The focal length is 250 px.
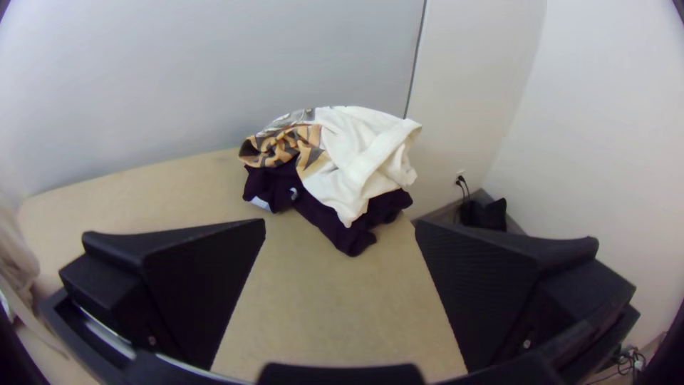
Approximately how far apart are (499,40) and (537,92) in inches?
21.28

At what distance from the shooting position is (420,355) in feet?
0.772

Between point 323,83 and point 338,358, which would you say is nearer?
point 338,358

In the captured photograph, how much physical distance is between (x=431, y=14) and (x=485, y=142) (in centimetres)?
89.3

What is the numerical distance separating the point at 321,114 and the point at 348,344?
13.15 inches

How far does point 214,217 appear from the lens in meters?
0.388

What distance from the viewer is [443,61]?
2.467 ft

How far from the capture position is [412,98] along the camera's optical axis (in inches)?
31.35

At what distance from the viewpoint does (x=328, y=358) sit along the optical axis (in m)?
0.232

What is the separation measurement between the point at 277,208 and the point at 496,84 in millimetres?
1116

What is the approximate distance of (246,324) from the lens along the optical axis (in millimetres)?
253

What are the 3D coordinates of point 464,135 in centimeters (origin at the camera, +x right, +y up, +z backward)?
(59.9, 13.6, -109.0)

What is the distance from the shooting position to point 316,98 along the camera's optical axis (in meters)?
0.642

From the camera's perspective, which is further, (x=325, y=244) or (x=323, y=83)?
(x=323, y=83)

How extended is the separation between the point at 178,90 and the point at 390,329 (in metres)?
0.618

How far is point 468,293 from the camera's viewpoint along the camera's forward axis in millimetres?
64

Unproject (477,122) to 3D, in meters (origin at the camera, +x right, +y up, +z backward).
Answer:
(0.666, 0.204, -1.071)

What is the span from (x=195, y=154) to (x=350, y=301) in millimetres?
521

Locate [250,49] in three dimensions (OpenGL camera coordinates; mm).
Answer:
(-209, 259, -486)

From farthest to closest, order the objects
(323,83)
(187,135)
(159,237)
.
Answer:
(323,83)
(187,135)
(159,237)

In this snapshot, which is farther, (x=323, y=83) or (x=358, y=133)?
(x=323, y=83)

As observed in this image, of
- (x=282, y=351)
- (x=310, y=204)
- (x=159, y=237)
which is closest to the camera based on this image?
(x=159, y=237)

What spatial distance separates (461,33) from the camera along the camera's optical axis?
0.703 metres
